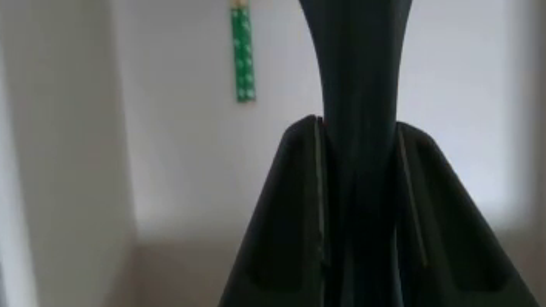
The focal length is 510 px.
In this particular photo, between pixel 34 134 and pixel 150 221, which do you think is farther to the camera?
pixel 150 221

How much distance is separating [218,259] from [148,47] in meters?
0.177

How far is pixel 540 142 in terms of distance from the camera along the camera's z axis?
1.121ft

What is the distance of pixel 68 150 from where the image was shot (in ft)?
1.079

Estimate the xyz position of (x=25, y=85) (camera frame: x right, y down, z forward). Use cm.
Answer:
(-13.5, -3.7, 29.1)

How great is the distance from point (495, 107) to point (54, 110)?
0.956 feet

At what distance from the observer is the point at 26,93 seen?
0.292 m

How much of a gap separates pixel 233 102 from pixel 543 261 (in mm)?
257

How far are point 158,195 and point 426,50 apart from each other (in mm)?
233

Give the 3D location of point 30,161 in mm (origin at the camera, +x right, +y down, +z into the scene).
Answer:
(-133, 4, 292)

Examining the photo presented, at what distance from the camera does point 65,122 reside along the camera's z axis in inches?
12.85

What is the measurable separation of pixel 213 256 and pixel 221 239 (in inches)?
0.70

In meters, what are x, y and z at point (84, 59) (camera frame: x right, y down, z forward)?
(-0.124, -0.063, 0.347)

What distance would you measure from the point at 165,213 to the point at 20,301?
0.445 feet

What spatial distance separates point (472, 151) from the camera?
358 millimetres

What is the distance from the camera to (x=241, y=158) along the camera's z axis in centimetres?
39.0

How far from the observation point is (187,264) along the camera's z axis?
42.4cm

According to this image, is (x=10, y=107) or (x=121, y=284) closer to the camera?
(x=10, y=107)

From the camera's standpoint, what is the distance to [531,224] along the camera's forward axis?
1.176 feet

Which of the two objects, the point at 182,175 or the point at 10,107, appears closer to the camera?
the point at 10,107

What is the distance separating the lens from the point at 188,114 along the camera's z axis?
392 mm
